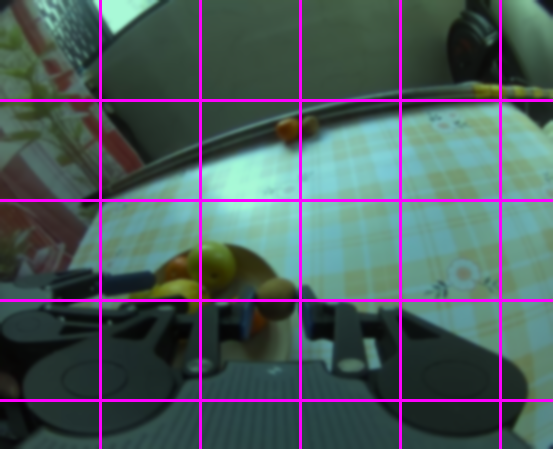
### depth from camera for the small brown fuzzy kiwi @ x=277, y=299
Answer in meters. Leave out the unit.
0.133

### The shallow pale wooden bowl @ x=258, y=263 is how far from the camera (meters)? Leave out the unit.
0.231

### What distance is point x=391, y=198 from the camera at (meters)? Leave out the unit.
0.247

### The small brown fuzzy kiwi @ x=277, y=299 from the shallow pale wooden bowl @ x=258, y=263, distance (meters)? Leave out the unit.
0.100

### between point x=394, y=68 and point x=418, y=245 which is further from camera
point x=394, y=68

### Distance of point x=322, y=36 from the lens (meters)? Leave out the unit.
1.007

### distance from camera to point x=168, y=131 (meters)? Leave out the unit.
1.523

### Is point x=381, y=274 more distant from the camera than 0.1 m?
Yes.

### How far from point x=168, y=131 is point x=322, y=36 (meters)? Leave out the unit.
1.119

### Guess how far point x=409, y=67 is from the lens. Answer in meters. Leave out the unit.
1.041

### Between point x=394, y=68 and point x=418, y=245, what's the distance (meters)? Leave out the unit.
1.323

